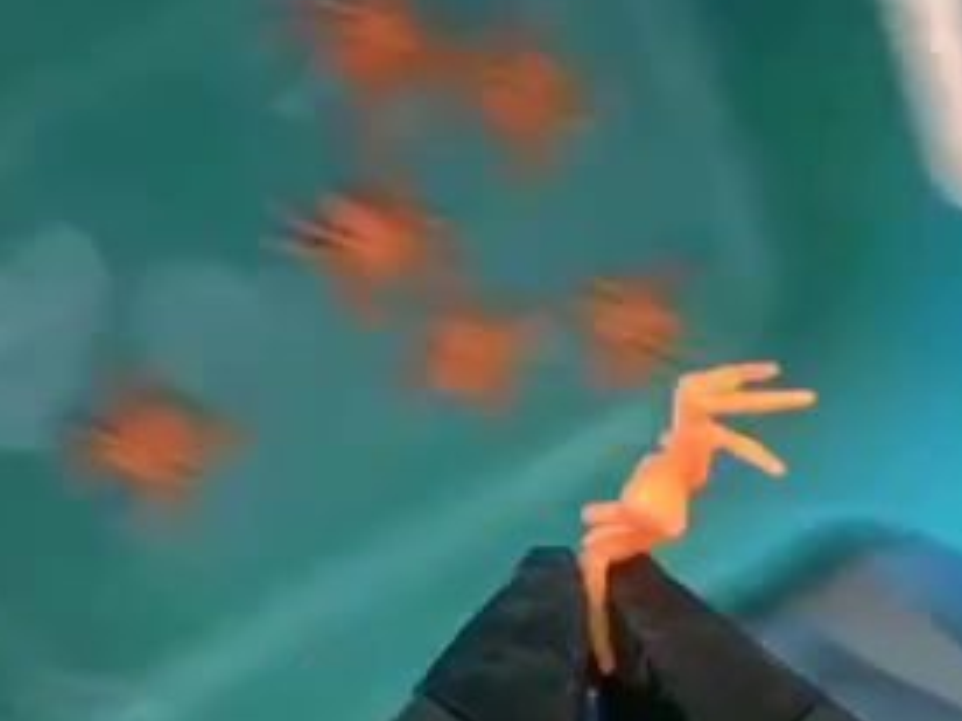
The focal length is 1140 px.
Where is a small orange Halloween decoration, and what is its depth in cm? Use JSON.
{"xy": [369, 232], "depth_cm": 20.8}
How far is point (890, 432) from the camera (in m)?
0.209
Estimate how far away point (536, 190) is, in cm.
21.5
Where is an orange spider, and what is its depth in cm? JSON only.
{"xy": [152, 439], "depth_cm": 20.9}
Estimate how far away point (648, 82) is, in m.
0.214
